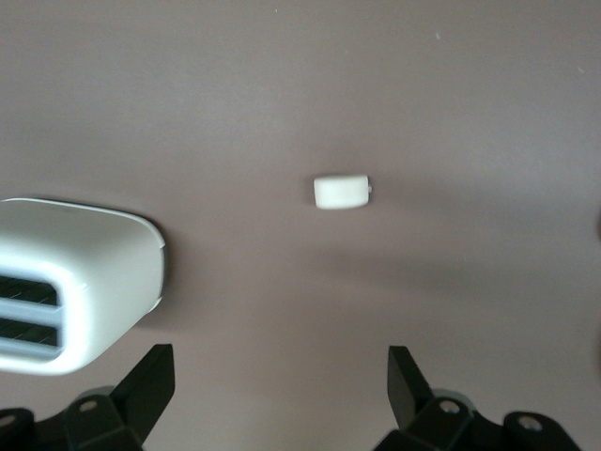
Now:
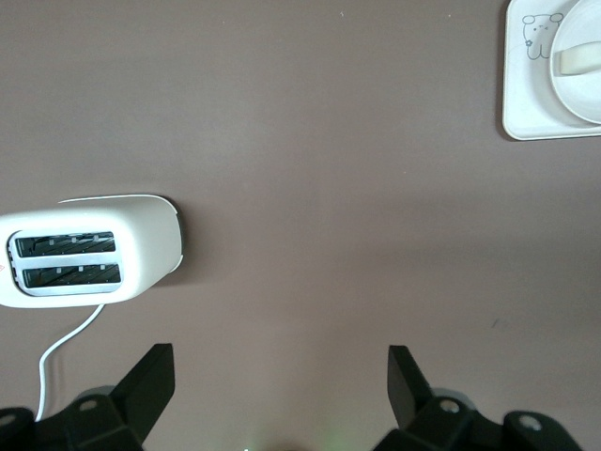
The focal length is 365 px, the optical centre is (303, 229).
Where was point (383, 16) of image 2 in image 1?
[491, 51]
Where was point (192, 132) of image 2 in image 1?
[204, 147]
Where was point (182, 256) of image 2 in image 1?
[160, 299]
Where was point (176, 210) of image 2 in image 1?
[162, 243]
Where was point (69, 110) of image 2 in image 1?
[48, 82]
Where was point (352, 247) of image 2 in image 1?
[375, 333]
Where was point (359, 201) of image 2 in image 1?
[397, 280]
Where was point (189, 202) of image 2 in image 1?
[181, 233]
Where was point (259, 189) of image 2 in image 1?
[275, 237]
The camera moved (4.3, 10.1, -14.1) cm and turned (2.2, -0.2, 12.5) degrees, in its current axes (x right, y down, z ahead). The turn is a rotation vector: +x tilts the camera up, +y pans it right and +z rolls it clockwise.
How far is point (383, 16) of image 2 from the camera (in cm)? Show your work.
Same point in image 1: (491, 51)
Lens distortion: small
Corrected for the turn = (491, 51) rotated by (-2.2, 0.2, -12.5) degrees = (448, 32)
Disparity in x = 448 − 383 = 65 px
Pixels from centre = 448 − 303 = 145 px
Depth = (focal length × move right − pixels from centre × move ahead) / disparity = (365 × 4.3 − 145 × (-14.1)) / 65 = (1569.5 − (-2044.5)) / 65 = 3614 / 65 = 55.6 cm
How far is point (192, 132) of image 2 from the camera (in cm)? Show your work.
Same point in image 1: (204, 147)
Lens distortion: small
Corrected for the turn = (204, 147) rotated by (-2.2, 0.2, -12.5) degrees = (192, 185)
Disparity in y = 185 − 132 = 53 px
Pixels from centre = 185 − 229 = -44 px
Depth = (focal length × move down − pixels from centre × move ahead) / disparity = (365 × 10.1 − (-44) × (-14.1)) / 53 = (3686.5 − 620.4) / 53 = 3066.1 / 53 = 57.9 cm
